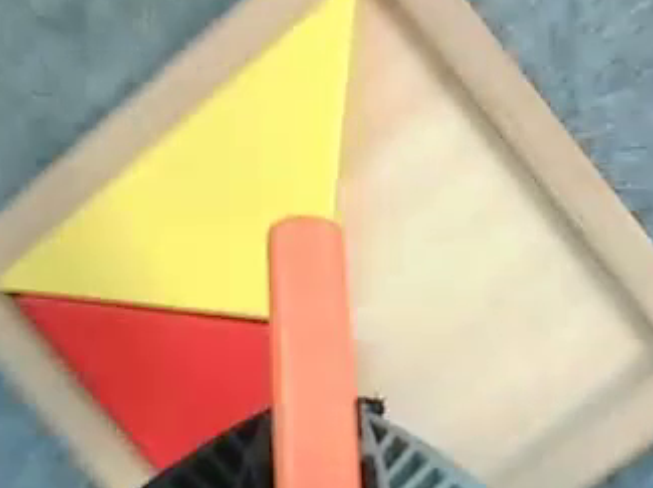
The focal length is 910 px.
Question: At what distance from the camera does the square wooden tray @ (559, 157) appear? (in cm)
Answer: The depth is 19 centimetres.

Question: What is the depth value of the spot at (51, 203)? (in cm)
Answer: About 19 centimetres from the camera.

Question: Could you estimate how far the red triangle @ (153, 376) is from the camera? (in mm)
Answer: I'd say 193 millimetres.

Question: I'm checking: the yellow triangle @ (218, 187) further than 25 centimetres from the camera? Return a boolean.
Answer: false

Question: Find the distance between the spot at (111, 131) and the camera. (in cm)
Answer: I'd say 19 centimetres.

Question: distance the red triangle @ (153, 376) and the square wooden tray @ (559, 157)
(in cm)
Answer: 10 centimetres or so.

